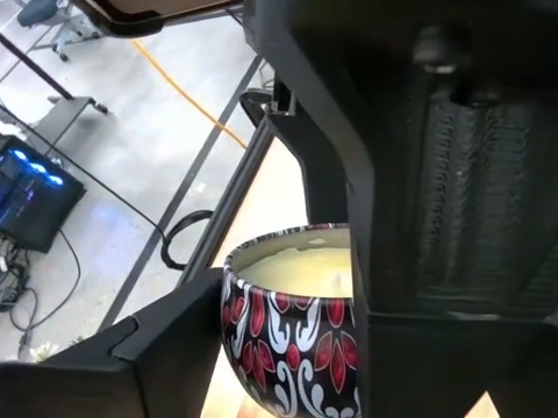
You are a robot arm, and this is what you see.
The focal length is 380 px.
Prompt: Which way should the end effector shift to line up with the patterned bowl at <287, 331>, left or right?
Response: left

